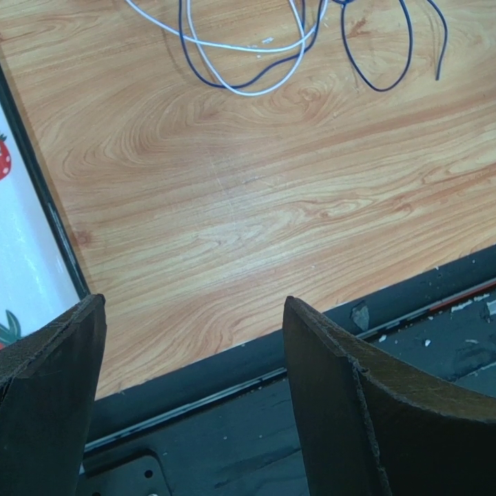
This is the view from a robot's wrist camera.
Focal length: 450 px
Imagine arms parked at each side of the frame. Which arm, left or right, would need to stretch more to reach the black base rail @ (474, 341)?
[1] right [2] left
2
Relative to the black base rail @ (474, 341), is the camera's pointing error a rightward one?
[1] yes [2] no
2
